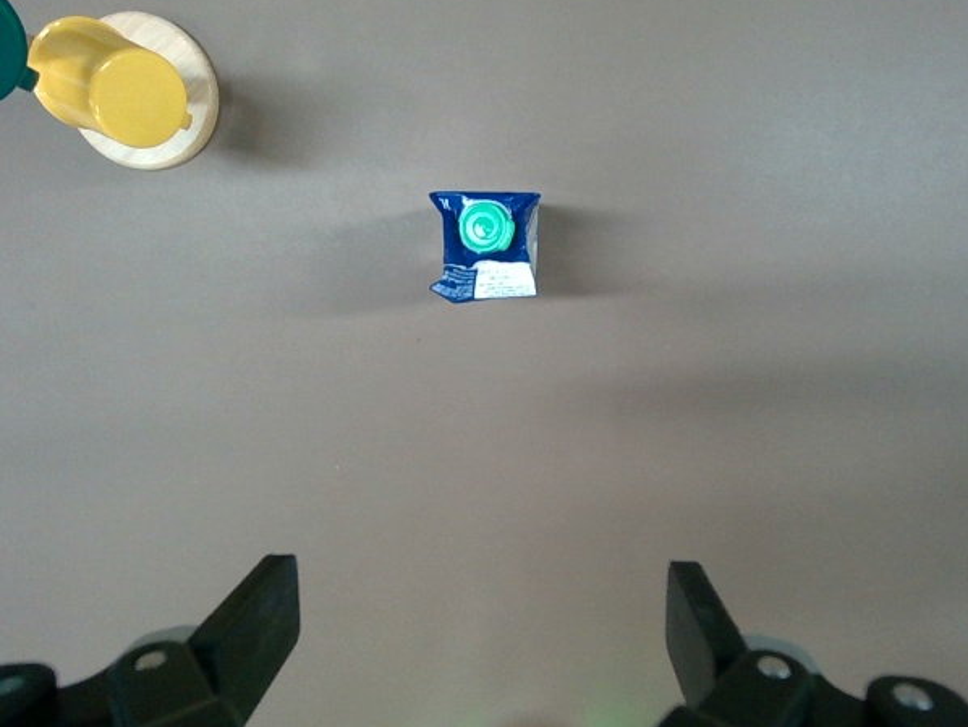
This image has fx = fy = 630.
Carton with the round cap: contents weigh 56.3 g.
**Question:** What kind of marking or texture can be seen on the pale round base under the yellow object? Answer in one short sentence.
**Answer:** It has a light wood grain.

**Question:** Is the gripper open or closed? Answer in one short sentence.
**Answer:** The gripper is open, with its two fingers wide apart.

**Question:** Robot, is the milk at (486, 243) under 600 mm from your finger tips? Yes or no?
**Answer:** yes

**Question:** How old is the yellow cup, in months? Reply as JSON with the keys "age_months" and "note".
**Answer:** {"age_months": null, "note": "The photo can't show how old it is."}

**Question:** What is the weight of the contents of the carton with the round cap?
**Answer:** 56.3 g

